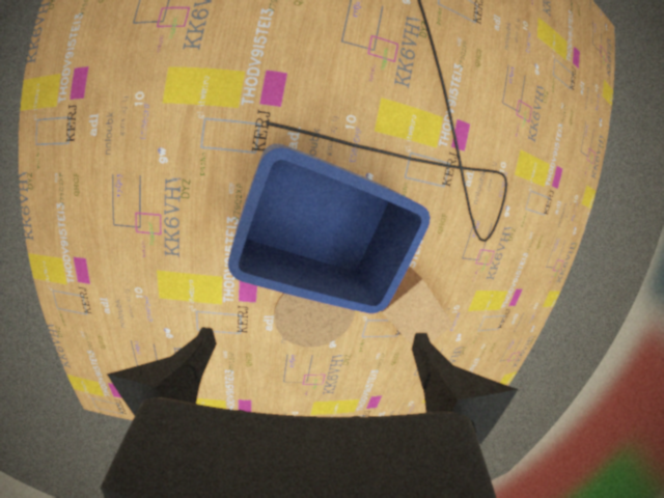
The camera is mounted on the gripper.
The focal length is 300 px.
Nearer to camera: pixel (107, 462), or the box at (416, 309)?
[A] the box at (416, 309)
[B] pixel (107, 462)

A

Nearer to camera: pixel (127, 331), or pixel (81, 45)?
[A] pixel (127, 331)
[B] pixel (81, 45)

B

Nearer to camera: the coaster at (310, 321), or pixel (183, 131)?
[A] the coaster at (310, 321)
[B] pixel (183, 131)

B

Nearer to camera: pixel (520, 97), or pixel (60, 170)?
[A] pixel (520, 97)
[B] pixel (60, 170)

B

